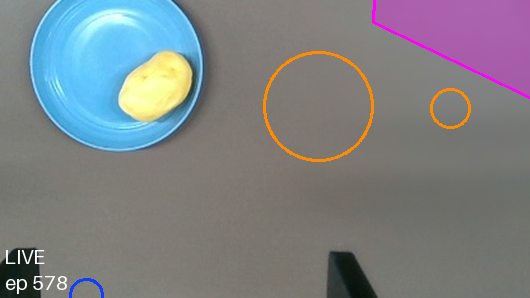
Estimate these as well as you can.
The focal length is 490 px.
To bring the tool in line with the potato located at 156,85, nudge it left.
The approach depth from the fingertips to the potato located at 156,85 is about 15.0 inches.
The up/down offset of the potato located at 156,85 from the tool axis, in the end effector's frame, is 0.5 inches up.
